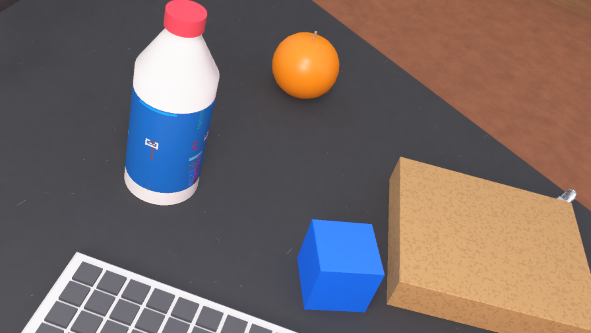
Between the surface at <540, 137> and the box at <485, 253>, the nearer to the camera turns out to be the box at <485, 253>.
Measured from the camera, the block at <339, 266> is 504 mm away.
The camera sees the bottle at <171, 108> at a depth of 503 mm.
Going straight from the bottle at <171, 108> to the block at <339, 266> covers 173 mm.
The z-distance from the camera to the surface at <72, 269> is 490 mm.
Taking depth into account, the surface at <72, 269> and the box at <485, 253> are 339 mm apart.
